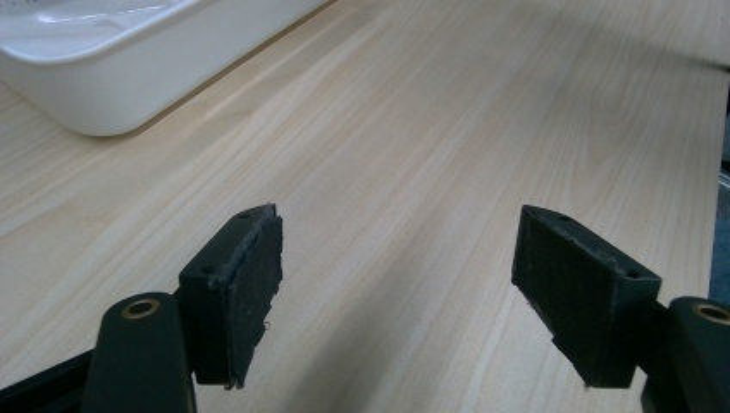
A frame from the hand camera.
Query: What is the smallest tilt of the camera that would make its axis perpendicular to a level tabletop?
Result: 31°
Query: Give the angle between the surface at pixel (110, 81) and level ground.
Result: 86°
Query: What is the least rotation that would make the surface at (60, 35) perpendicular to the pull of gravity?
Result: 2°
